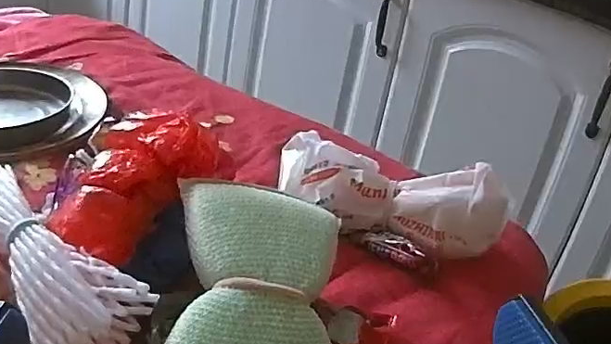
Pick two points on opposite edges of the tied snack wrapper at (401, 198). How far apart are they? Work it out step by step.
Actual span ≈ 15.9 cm
Opposite edges: (279, 176), (507, 218)
Apparent span = √((507 - 279)² + (218 - 176)²) = 232 px
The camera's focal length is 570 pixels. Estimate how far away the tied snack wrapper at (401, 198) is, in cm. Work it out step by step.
Depth = focal length × actual span / apparent span = 570 × 15.9 / 232 = 39.1 cm
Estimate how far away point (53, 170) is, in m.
0.402
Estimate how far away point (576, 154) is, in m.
0.795
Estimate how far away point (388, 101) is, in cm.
101.6
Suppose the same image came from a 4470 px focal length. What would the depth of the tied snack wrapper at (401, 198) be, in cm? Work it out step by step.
Depth = focal length × actual span / apparent span = 4470 × 15.9 / 232 = 306.3 cm
